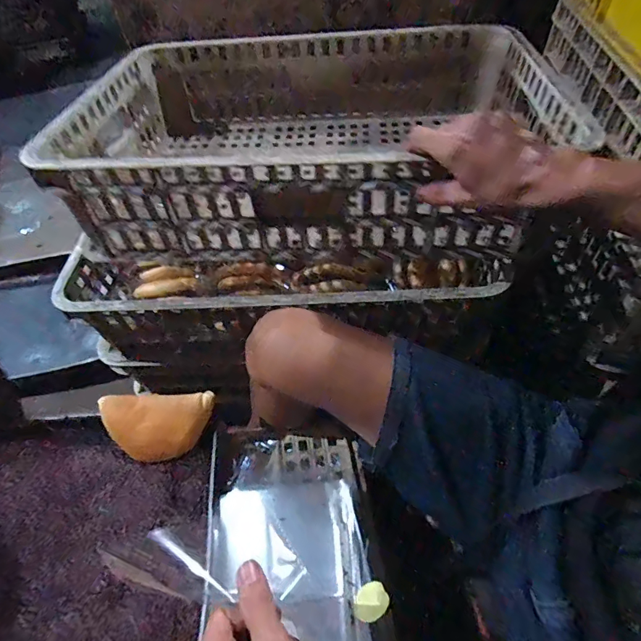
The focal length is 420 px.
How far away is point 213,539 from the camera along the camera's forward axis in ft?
1.524

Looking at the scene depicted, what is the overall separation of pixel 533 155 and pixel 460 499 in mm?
323

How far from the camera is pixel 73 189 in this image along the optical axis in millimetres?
451

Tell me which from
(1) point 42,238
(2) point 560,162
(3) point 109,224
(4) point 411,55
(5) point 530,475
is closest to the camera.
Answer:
(2) point 560,162

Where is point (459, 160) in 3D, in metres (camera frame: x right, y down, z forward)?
(0.119, -0.138, 0.362)

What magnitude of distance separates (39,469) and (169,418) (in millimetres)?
166

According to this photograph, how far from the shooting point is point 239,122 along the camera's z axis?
30.42 inches

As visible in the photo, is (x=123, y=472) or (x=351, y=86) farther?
(x=351, y=86)

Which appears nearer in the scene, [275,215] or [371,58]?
[275,215]

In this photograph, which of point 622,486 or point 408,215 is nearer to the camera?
point 622,486

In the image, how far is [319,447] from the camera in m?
0.586

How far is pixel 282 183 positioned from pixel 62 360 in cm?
81.1

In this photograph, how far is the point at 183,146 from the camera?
75.5 cm

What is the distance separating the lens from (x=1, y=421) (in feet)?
2.078

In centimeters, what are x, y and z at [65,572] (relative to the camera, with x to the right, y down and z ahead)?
(-26.5, 26.3, 43.7)

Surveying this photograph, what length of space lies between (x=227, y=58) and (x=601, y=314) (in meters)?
0.722

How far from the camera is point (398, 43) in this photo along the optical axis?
2.284 ft

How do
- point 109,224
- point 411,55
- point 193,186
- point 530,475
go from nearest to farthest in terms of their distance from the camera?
point 530,475, point 193,186, point 109,224, point 411,55

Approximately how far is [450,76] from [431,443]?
0.624 metres

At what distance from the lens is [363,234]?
0.486 meters

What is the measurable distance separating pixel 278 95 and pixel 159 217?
0.415 meters

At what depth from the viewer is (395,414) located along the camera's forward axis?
427 millimetres

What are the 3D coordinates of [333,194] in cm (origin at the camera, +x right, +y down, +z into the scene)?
(1.4, -13.1, 43.8)
